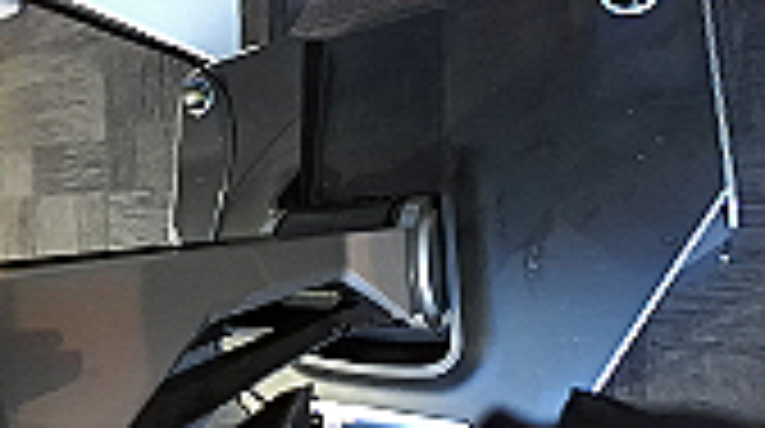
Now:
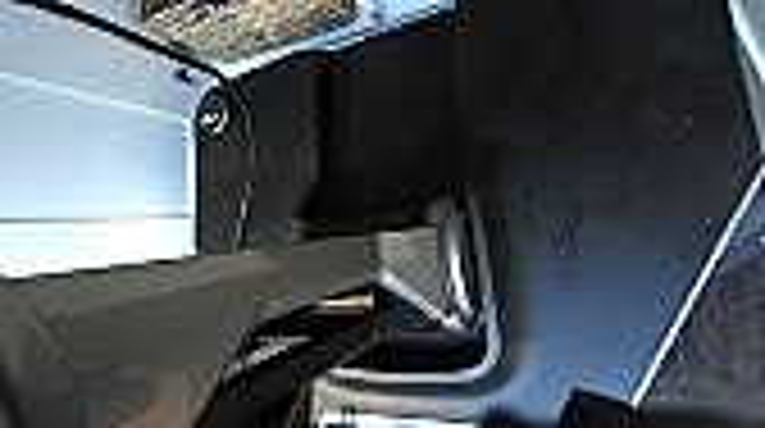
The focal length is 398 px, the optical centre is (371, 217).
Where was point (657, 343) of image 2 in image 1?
[613, 349]
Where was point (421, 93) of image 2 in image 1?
[407, 90]
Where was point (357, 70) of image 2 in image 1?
[346, 61]
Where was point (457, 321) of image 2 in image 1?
[421, 320]
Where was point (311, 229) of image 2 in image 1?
[286, 221]
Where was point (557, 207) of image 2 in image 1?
[529, 214]
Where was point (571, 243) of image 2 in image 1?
[539, 251]
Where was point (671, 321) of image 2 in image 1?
[626, 331]
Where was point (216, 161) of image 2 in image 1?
[198, 143]
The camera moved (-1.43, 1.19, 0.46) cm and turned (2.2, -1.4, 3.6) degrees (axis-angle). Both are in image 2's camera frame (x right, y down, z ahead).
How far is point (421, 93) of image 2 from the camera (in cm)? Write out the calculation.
In image 1: (407, 90)
Lens distortion: small
Without the rotation = (407, 90) rotated by (-2.2, 1.4, -3.6) degrees = (409, 104)
Disparity in x = 409 - 421 = -12 px
Pixels from centre = 409 - 371 = 38 px
Depth = (focal length * move right - pixels from centre * move ahead) / disparity = (398 * (-1.43) - 38 * 0.46) / (-12) = (-569.14 - 17.48) / (-12) = -586.62 / (-12) = 48.9 cm
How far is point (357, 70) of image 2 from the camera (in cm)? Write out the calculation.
In image 1: (346, 61)
Lens distortion: small
Without the rotation = (346, 61) rotated by (-2.2, 1.4, -3.6) degrees = (347, 80)
Disparity in x = 347 - 357 = -10 px
Pixels from centre = 347 - 371 = -24 px
Depth = (focal length * move right - pixels from centre * move ahead) / disparity = (398 * (-1.43) - (-24) * 0.46) / (-10) = (-569.14 - (-11.04)) / (-10) = -558.1 / (-10) = 55.8 cm
